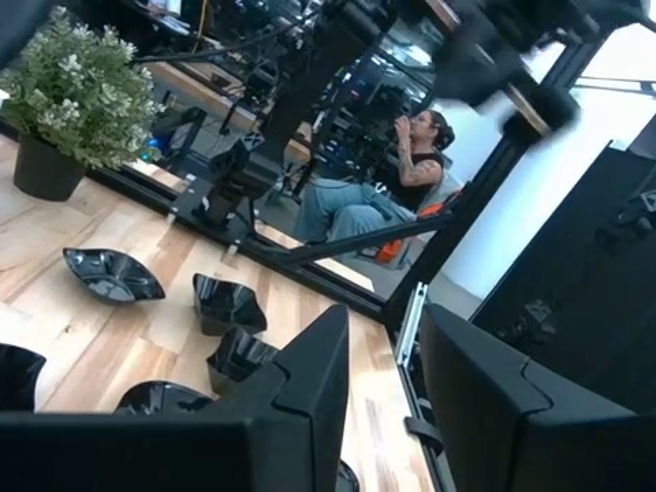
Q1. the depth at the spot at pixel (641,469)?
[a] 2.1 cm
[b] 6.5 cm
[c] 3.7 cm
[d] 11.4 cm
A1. [c]

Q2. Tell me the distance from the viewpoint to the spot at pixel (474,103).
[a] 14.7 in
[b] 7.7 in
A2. [a]

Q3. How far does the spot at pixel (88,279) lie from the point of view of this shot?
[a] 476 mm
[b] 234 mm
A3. [a]

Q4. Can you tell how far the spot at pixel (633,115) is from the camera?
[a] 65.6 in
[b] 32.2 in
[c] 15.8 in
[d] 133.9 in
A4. [d]

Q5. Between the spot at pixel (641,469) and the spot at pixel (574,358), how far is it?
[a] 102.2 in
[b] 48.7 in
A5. [a]

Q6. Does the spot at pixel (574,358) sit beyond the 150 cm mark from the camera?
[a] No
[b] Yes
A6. [b]

